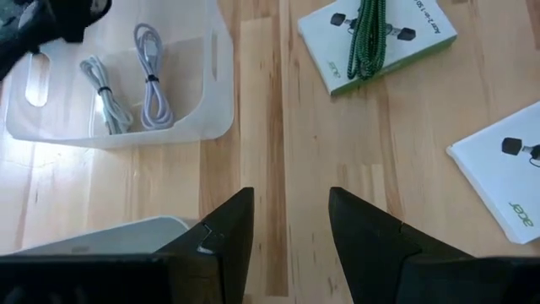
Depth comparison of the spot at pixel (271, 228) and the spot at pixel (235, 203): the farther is the spot at pixel (271, 228).
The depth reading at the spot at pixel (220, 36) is 26 centimetres.
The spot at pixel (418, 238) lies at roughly 7 centimetres from the camera.
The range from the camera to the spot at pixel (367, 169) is 24 centimetres.
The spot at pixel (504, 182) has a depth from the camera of 20 centimetres.
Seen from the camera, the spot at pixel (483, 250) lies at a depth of 21 centimetres.
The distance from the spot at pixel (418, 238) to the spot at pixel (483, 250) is 20 centimetres.
